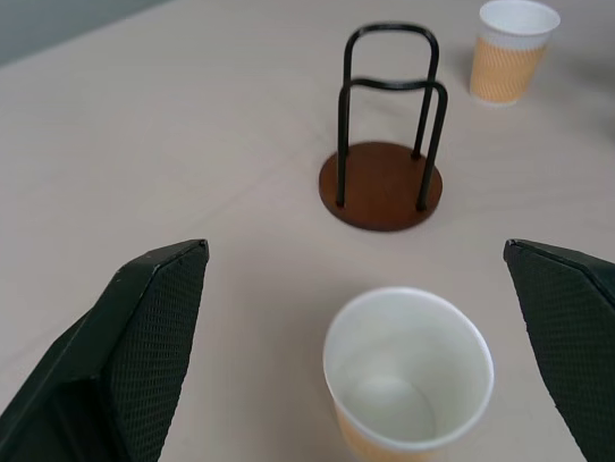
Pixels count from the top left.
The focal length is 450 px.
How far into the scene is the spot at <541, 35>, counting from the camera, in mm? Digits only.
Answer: 391
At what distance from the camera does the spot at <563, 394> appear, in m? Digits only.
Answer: 0.082
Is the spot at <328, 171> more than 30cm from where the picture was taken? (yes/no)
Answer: Yes
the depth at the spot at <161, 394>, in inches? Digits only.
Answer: 3.0
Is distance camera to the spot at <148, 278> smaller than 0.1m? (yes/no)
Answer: Yes
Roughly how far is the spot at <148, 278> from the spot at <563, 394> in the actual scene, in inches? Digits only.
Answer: 3.0
